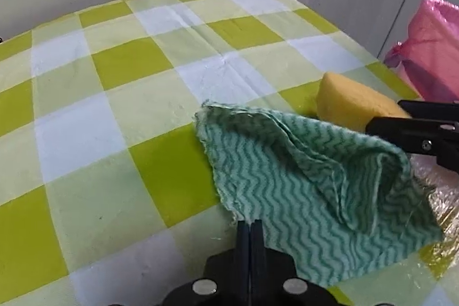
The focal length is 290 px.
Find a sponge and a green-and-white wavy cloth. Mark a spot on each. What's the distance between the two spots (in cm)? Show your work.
Sponge: at (349, 104), depth ≈ 15.6 cm
Green-and-white wavy cloth: at (339, 200), depth ≈ 14.6 cm
Gap in the image plane ≈ 5.3 cm
Depth gap = 15.6 - 14.6 = 1.0 cm
Total distance = √(gap in the image plane² + depth gap²) = √(5.3² + 1.0²) = 5.4 cm
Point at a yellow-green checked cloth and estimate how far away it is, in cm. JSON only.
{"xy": [42, 185], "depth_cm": 13.7}
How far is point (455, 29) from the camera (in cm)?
20.5
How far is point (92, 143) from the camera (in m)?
0.16
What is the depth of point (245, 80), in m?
0.21
